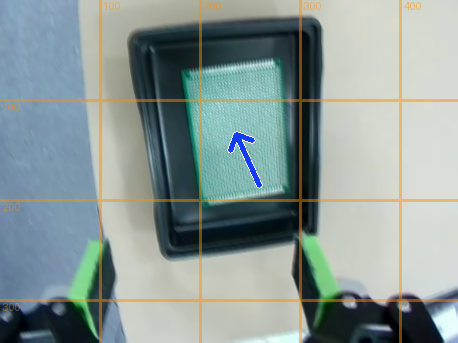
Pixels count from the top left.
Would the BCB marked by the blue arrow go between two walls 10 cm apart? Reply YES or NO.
YES
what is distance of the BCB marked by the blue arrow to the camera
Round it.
around 30 cm
